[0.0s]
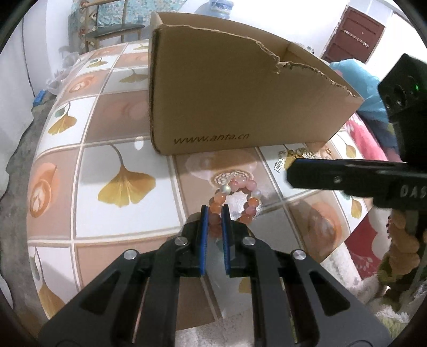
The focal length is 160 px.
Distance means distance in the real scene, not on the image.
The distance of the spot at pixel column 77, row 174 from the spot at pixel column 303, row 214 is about 0.223 m.
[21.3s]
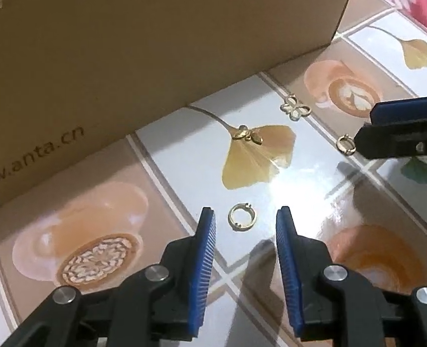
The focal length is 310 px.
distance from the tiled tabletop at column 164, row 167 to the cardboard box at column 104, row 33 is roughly 0.072 m
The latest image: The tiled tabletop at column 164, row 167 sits 0.150 m from the camera.
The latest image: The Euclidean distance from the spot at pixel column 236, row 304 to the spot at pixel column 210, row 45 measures 0.119 m.
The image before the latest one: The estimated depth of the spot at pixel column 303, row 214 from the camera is 0.149 m.
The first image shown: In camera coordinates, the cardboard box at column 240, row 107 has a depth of 0.117 m.
